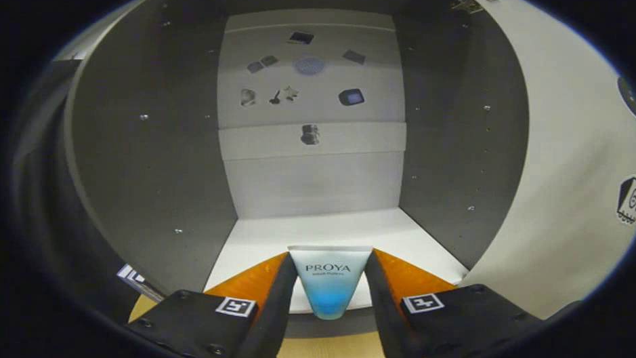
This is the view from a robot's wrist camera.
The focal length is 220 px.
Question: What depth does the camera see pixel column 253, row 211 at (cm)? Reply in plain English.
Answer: The depth of pixel column 253, row 211 is 47.4 centimetres.

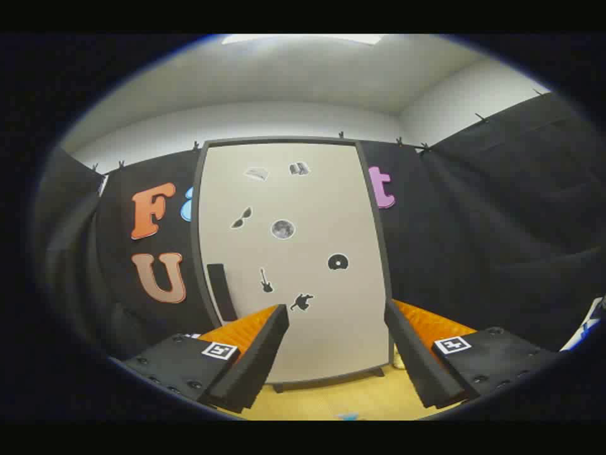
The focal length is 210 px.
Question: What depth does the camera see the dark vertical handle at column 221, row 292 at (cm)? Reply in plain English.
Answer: The depth of the dark vertical handle at column 221, row 292 is 34.5 centimetres.

